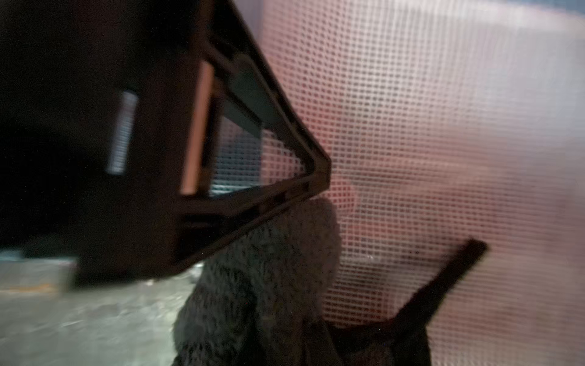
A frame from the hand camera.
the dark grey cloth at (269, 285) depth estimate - 72 millimetres.
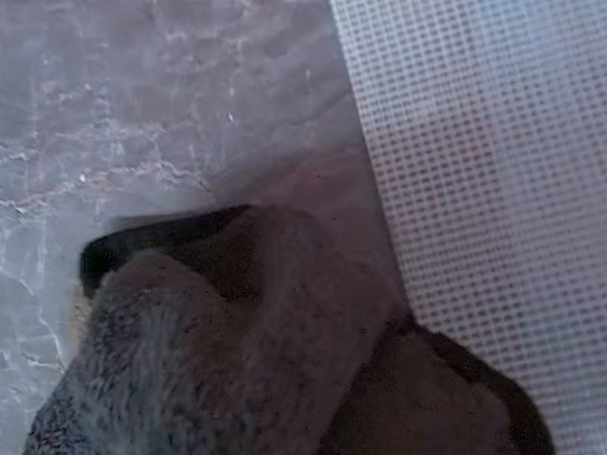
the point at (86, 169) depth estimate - 202 millimetres.
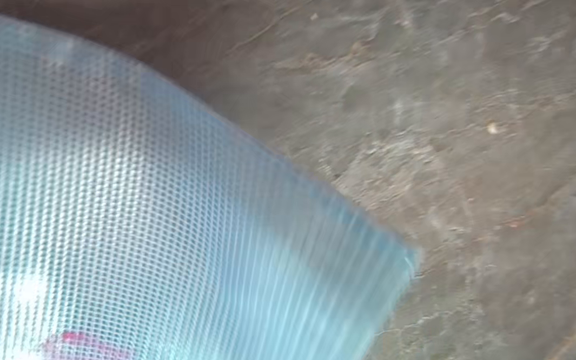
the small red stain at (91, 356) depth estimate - 172 millimetres.
